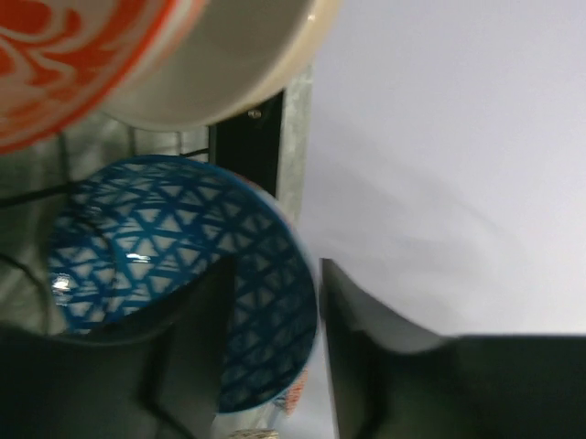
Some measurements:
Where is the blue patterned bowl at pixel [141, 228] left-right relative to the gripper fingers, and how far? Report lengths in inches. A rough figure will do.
left by 3 inches
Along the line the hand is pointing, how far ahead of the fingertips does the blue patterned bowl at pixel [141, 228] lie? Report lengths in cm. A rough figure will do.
3 centimeters
